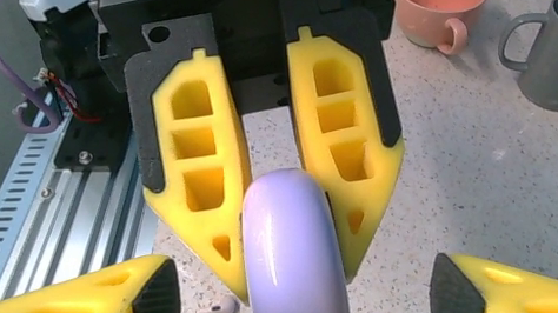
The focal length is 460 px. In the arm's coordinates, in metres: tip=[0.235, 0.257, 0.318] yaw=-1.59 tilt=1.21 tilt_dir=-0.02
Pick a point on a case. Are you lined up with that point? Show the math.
Case: pixel (297, 279)
Going straight down, the gripper lands at: (305, 278)
Offset right in the picture ≈ -0.002 m
Offset up in the picture ≈ -0.001 m
Picture right, in the arm's axes = (cos(yaw), sin(yaw)) = (cos(-1.59), sin(-1.59)) = (-0.019, -1.000)
Picture up, in the arm's axes = (-sin(yaw), cos(yaw)) = (1.000, -0.019)
Move = offset right * picture right + offset up * picture up = -0.002 * (-0.019, -1.000) + (-0.001) * (1.000, -0.019) = (-0.001, 0.002) m
Goal = tip + move = (0.235, 0.257) + (-0.001, 0.002) = (0.234, 0.259) m
Distance to move = sqrt((-0.001)^2 + 0.002^2) = 0.002 m
Lined up (within 0.02 m)? 0.002 < 0.02, so yes
